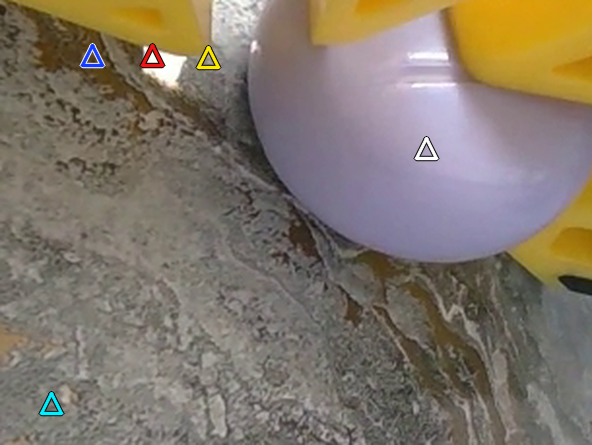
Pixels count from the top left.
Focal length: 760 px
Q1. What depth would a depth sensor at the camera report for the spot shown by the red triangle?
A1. 10 cm.

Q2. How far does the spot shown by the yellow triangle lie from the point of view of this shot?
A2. 11 cm.

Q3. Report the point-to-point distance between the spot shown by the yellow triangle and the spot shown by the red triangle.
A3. 1 cm.

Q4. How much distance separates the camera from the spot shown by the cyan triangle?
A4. 8 cm.

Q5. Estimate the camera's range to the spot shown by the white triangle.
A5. 9 cm.

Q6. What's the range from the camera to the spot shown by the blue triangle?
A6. 9 cm.

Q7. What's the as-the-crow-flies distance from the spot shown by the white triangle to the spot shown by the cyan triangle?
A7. 5 cm.

